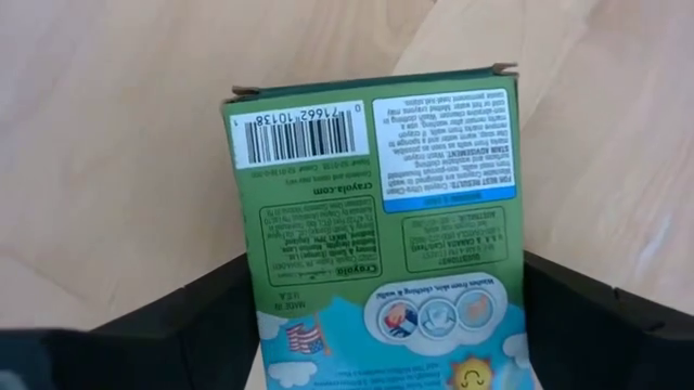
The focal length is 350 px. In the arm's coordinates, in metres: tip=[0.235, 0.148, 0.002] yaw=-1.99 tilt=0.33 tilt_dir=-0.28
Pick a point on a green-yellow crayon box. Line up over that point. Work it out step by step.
Green-yellow crayon box: at (374, 158)
Where the gripper would land: (381, 256)
Offset right in the image ≈ -0.003 m
Offset up in the image ≈ 0.028 m
Image right, in the arm's axes = (cos(yaw), sin(yaw)) = (cos(-1.99), sin(-1.99)) = (-0.407, -0.913)
Image up, in the arm's axes = (-sin(yaw), cos(yaw)) = (0.913, -0.407)
Move = offset right * image right + offset up * image up = -0.003 * (-0.407, -0.913) + 0.028 * (0.913, -0.407) = (0.027, -0.009) m
New position = tip + move = (0.235, 0.148) + (0.027, -0.009) = (0.262, 0.139) m
Length of the move = sqrt(0.027^2 + (-0.009)^2) = 0.028 m
Lined up before the move (within 0.02 m)? 0.028 >= 0.02, so no
